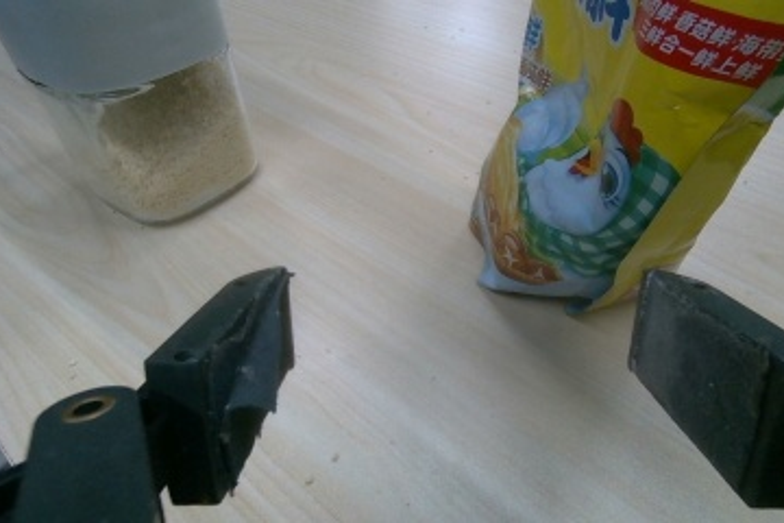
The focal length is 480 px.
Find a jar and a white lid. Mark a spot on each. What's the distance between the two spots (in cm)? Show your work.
Jar: pixel (125, 59), depth ≈ 17.2 cm
White lid: pixel (90, 46), depth ≈ 16.4 cm
Gap across the image ≈ 0.8 cm
Depth gap = 17.2 − 16.4 = 0.8 cm
Straight-line distance = √(gap across the image² + depth gap²) = √(0.8² + 0.8²) = 1.1 cm
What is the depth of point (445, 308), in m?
0.190
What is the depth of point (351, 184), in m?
0.246
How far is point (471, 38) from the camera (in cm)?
37.1
